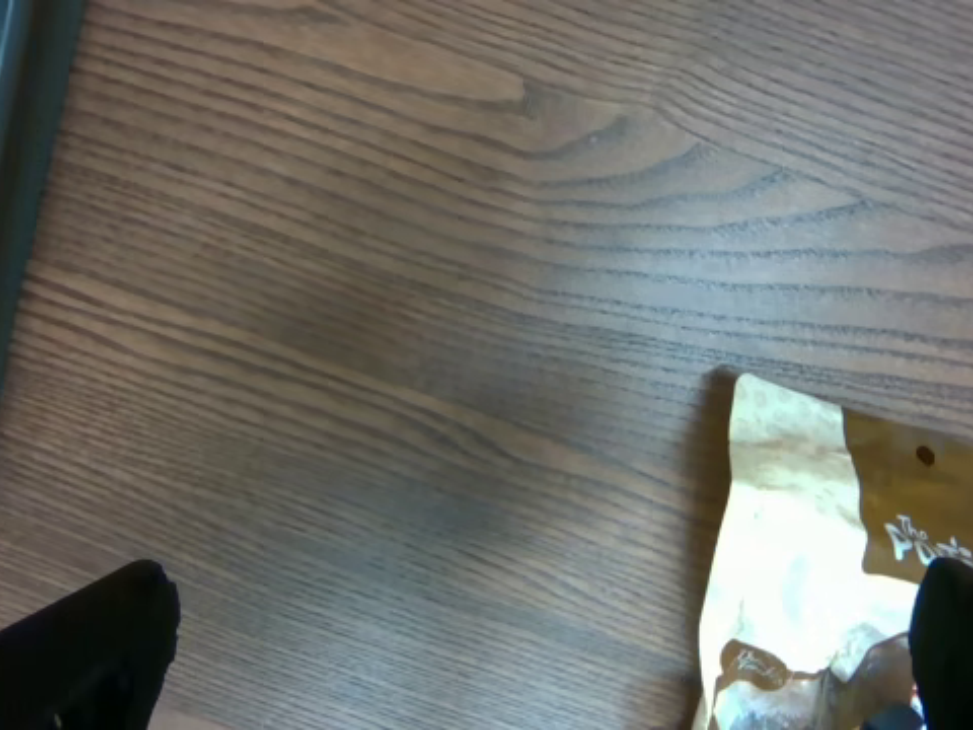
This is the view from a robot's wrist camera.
the brown-and-white snack bag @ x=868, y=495 forward separation from fingertips along the gripper's axis: 4 in
required lateral move for the brown-and-white snack bag: Right
